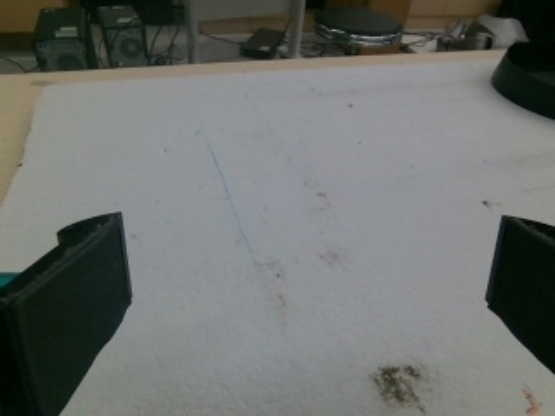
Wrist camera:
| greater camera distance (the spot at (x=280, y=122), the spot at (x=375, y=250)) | the spot at (x=280, y=122) |
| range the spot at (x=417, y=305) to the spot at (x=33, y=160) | 266 mm |
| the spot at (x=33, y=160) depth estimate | 261 mm |
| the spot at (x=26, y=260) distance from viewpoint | 196 mm |
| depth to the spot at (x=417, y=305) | 193 mm |
